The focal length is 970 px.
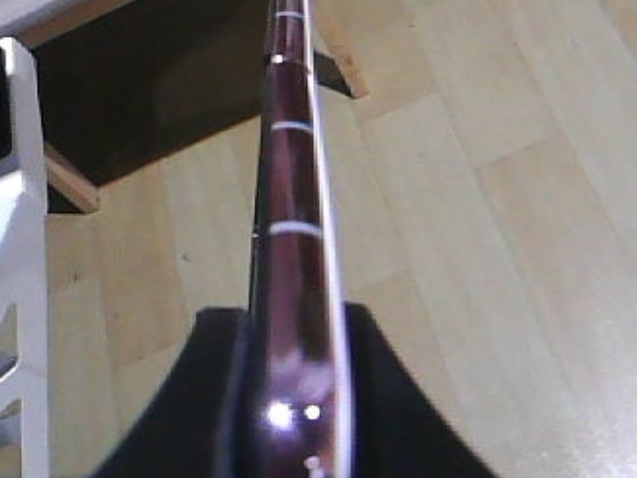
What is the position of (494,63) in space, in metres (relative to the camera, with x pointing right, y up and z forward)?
(0.252, 0.250, 1.371)

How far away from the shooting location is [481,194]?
1291 mm

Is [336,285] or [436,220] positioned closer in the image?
[336,285]

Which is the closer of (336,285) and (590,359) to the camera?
(336,285)

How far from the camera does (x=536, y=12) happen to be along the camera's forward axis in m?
1.382

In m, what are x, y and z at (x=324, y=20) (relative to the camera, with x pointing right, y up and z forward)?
(0.010, 0.335, 1.461)

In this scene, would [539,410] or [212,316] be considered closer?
[212,316]

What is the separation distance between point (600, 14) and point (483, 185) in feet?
0.992

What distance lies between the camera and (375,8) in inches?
58.75

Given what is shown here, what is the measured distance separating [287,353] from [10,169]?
491mm

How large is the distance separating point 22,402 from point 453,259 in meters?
0.838

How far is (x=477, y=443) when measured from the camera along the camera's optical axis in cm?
115.3

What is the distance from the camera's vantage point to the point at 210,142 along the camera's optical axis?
1474mm

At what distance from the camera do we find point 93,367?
1366mm

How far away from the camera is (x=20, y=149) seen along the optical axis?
0.561 metres

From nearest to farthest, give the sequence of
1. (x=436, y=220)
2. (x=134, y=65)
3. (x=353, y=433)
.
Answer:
(x=353, y=433) < (x=436, y=220) < (x=134, y=65)

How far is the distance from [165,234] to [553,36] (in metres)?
0.627

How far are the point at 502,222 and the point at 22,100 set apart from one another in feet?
2.619

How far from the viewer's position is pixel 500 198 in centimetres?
127.7

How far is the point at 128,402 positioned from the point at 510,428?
0.506 metres

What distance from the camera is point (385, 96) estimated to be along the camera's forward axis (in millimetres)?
1415

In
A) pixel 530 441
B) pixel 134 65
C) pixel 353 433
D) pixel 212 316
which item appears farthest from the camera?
pixel 134 65

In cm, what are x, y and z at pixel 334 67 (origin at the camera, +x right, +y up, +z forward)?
(2.5, 26.0, 145.5)
